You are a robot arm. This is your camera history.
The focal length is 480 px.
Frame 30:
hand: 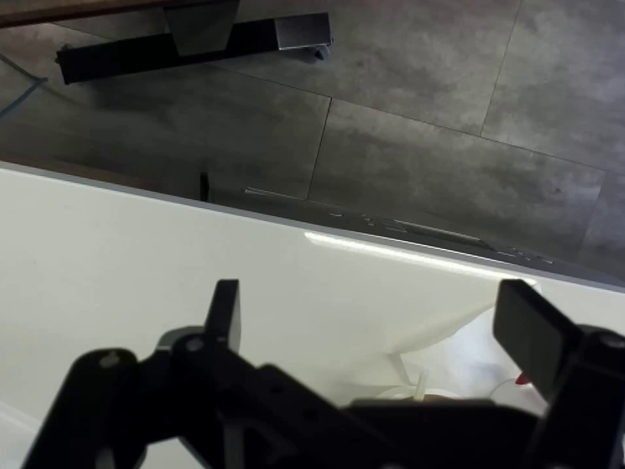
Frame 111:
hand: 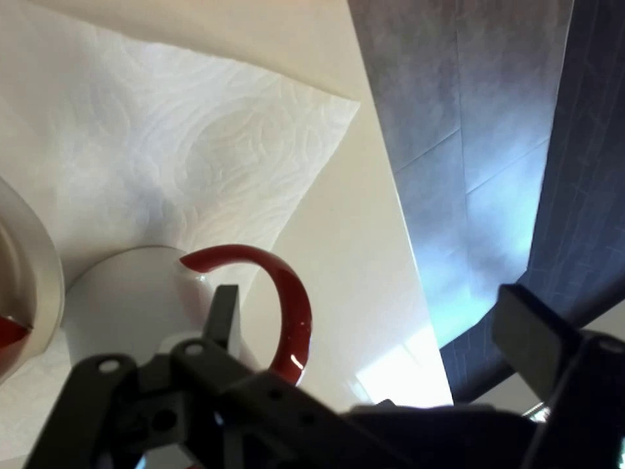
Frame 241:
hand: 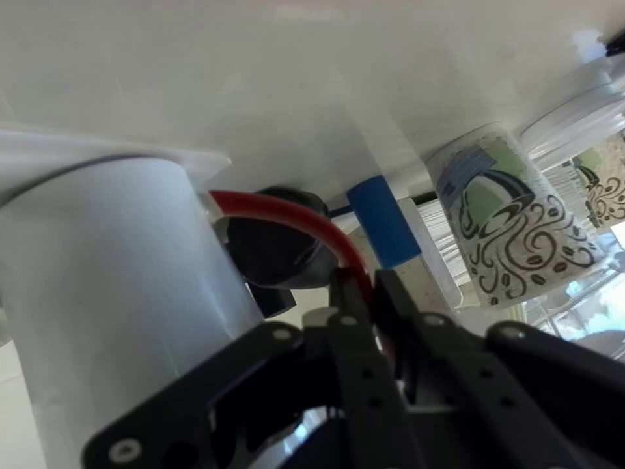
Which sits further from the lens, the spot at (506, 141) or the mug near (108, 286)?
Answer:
The spot at (506, 141)
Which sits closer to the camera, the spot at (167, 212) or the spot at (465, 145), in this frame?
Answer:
The spot at (167, 212)
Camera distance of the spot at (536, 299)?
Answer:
Around 12.1 in
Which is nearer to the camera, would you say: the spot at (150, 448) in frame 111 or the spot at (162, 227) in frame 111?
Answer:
The spot at (150, 448) in frame 111
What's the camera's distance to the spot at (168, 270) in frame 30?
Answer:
Around 17.6 in
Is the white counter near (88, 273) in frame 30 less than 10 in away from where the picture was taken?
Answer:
No
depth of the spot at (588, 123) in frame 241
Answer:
Around 15.7 in
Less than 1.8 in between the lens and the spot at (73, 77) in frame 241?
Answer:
No
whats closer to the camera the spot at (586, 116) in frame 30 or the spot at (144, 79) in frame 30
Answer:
The spot at (144, 79) in frame 30
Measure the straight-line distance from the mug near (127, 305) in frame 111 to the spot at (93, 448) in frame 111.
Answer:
Around 4.2 in
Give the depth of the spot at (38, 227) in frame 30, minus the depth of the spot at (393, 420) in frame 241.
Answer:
13.0 in
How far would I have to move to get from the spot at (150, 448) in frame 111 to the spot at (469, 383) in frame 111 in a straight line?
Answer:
Around 166.6 in
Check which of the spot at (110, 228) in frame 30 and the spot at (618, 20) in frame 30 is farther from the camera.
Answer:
The spot at (618, 20) in frame 30
